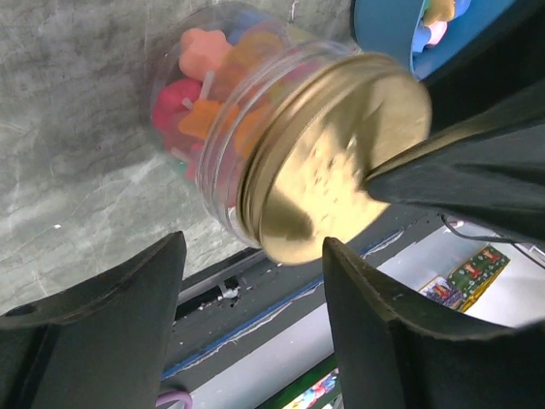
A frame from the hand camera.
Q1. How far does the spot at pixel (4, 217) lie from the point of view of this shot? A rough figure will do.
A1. 150 mm.

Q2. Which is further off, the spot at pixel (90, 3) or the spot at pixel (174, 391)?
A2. The spot at pixel (174, 391).

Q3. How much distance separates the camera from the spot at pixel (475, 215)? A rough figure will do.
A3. 136 mm.

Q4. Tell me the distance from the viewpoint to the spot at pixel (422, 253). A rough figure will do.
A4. 564 mm.

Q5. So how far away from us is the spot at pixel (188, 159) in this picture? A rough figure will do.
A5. 139 mm.

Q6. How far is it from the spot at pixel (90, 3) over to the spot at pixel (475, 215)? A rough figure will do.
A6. 152 mm.

